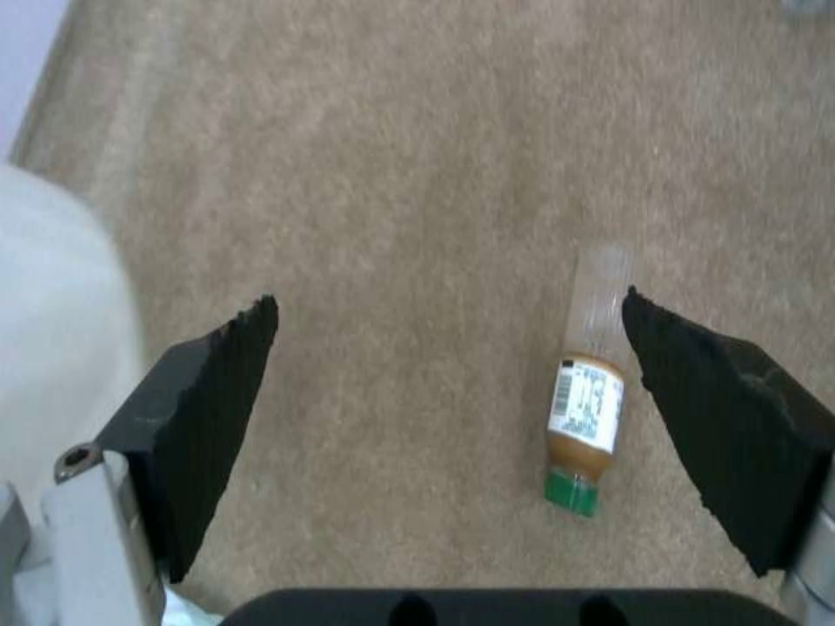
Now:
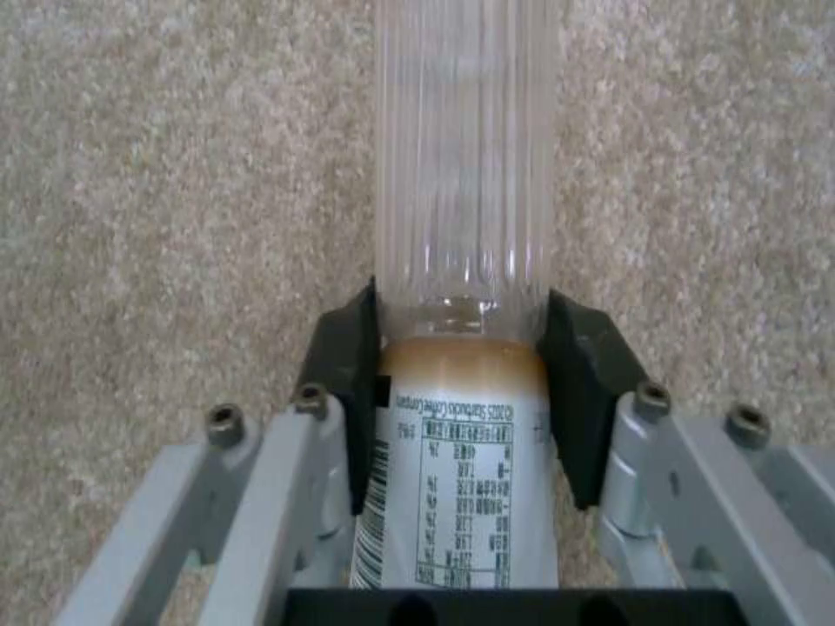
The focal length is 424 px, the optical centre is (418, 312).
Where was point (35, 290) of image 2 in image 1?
[427, 311]
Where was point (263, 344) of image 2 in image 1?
[514, 348]
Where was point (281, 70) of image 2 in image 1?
[526, 248]
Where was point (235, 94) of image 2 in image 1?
[507, 254]
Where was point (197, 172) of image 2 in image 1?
[491, 280]
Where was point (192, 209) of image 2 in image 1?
[489, 293]
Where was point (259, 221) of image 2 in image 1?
[515, 303]
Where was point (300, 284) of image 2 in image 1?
[529, 329]
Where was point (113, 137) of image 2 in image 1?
[459, 261]
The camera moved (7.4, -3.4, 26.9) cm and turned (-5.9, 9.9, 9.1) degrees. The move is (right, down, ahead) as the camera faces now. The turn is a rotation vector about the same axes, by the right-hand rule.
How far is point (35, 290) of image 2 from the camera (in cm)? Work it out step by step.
Same point in image 1: (427, 311)
Lens distortion: small
With the camera's turn undone = (427, 311) rotated by (5.9, -9.9, -9.1) degrees = (350, 271)
Shift in x = 350 − 35 = 315 px
Pixels from centre = 350 − 418 = -68 px
Depth = (focal length × move right − pixels from centre × move ahead) ÷ shift = (424 × 7.4 − (-68) × 26.9) ÷ 315 = (3137.6 − (-1829.2)) ÷ 315 = 4966.8 ÷ 315 = 15.8 cm
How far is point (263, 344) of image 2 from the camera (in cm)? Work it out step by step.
Same point in image 1: (514, 348)
Lens distortion: small, but non-square pixels can throw off triangulation
Depth ≈ 14.6 cm
